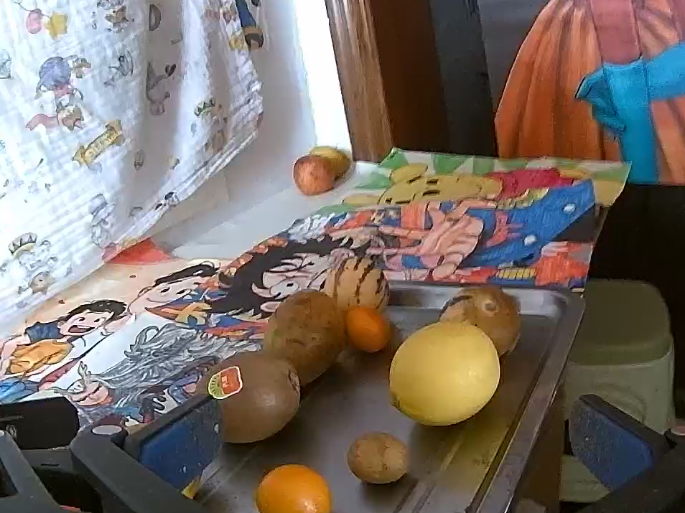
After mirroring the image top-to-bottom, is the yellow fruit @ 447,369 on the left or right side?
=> right
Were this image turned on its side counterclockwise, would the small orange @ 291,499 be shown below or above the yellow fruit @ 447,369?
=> below
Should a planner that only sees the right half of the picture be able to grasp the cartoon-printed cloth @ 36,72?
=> no
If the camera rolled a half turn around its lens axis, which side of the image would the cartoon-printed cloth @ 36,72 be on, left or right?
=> right
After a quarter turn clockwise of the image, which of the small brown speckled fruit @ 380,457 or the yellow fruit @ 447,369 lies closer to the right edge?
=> the yellow fruit
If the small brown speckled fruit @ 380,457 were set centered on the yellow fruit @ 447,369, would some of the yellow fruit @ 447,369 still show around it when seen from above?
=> yes
